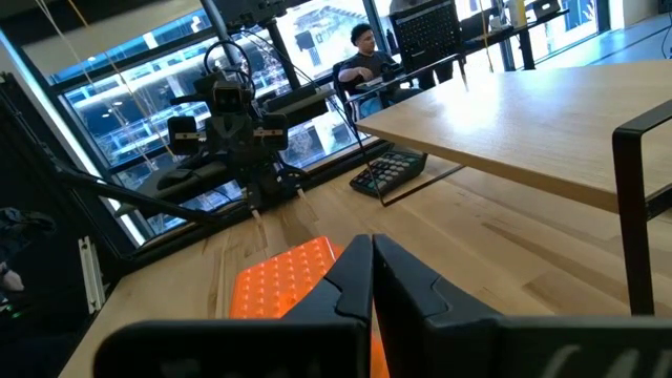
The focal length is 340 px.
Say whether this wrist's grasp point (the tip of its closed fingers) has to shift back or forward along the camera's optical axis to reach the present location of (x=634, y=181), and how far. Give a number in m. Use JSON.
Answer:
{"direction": "forward", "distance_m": 0.035}

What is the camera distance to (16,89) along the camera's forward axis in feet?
9.043

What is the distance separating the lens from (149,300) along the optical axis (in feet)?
1.829

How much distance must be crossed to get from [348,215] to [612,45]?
160.99 inches

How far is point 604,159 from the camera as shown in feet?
0.605

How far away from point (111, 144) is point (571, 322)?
4.130 metres

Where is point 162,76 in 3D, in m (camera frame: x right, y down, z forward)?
(-1.778, -1.130, 3.344)

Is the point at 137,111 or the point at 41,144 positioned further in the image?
the point at 137,111

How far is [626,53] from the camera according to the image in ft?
10.137

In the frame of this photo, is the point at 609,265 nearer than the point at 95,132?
Yes

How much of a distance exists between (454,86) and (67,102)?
3.966 meters

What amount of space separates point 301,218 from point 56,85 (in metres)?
3.780

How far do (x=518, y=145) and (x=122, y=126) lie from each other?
12.984 ft

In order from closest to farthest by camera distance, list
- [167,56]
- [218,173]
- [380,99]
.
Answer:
1. [218,173]
2. [380,99]
3. [167,56]

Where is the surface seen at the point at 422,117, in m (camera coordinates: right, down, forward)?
(0.094, -0.084, 0.392)

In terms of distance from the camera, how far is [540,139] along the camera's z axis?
9.22 inches

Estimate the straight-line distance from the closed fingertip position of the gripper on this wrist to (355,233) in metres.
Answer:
0.407

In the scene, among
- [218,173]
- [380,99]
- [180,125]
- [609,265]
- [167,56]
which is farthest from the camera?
[167,56]

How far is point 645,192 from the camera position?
149mm

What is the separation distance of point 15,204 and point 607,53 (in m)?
4.269

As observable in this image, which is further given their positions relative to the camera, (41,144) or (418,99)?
(41,144)

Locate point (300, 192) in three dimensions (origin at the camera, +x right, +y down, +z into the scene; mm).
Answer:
(-89, 6, 747)

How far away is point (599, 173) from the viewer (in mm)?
175

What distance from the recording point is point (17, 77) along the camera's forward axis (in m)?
2.886

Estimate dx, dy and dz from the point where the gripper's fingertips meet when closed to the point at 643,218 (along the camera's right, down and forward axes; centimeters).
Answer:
(12.3, -0.6, 4.0)

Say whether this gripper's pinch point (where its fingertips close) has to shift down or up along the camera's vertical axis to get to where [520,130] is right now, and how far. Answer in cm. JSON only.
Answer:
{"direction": "up", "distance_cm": 6.4}

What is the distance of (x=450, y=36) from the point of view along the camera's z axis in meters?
2.292
